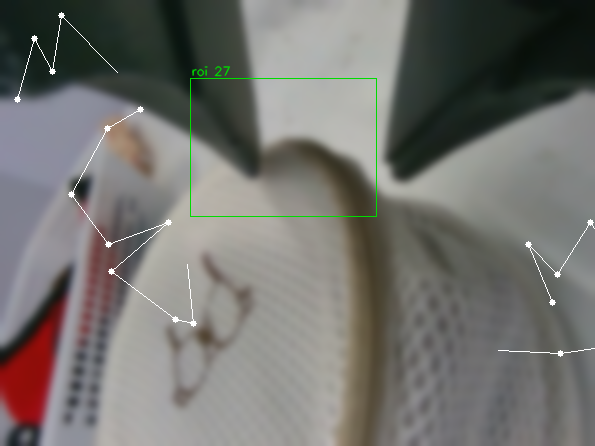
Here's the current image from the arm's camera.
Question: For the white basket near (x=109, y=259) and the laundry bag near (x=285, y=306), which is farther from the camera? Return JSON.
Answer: {"result": "white basket"}

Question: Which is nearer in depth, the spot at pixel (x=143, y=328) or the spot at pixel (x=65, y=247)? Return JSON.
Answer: {"result": "spot at pixel (x=143, y=328)"}

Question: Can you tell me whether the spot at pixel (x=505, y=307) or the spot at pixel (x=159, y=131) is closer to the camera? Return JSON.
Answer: {"result": "spot at pixel (x=505, y=307)"}

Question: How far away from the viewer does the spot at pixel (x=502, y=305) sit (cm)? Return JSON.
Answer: {"result_cm": 10.8}

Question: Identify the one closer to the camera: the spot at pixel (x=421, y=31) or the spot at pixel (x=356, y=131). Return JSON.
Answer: {"result": "spot at pixel (x=421, y=31)"}

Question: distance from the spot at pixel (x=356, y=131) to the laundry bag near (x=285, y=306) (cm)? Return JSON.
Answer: {"result_cm": 19.2}

